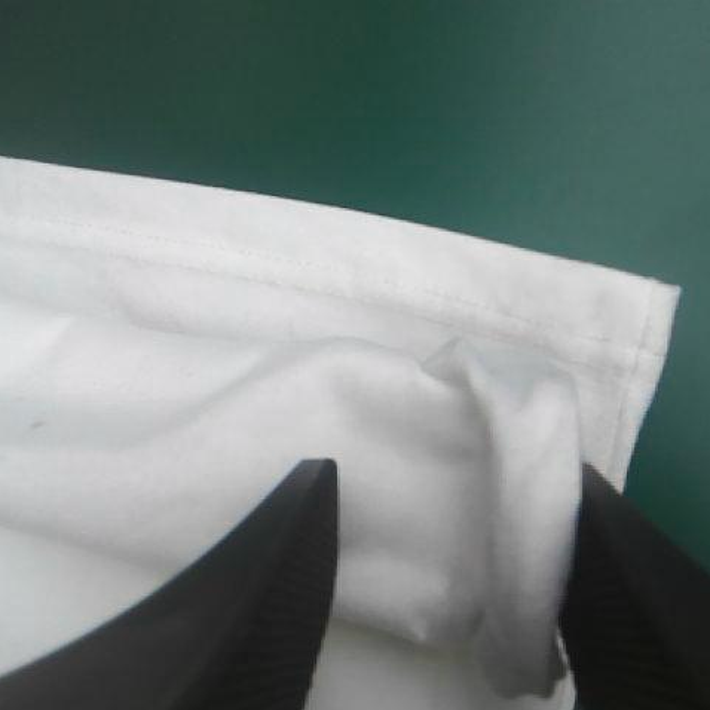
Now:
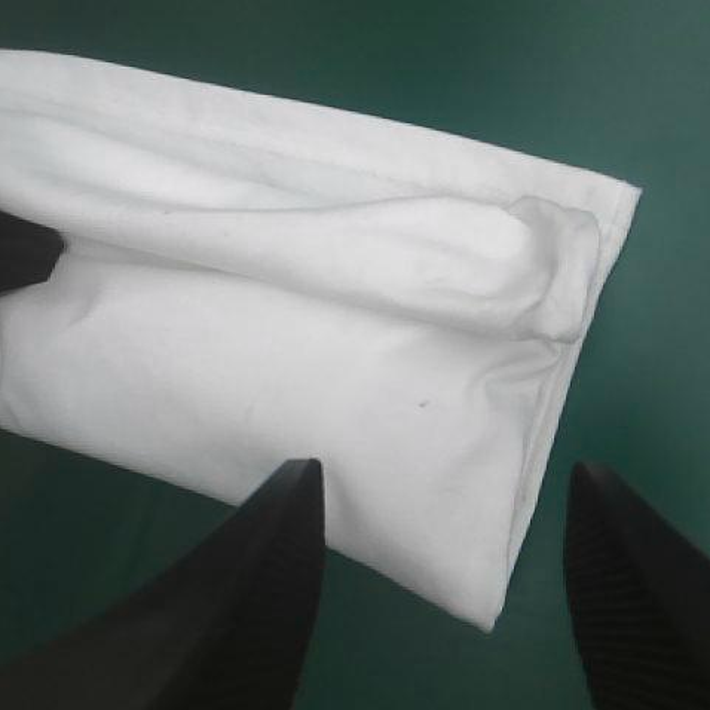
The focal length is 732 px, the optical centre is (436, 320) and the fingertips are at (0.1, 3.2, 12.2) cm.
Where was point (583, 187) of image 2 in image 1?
[588, 291]
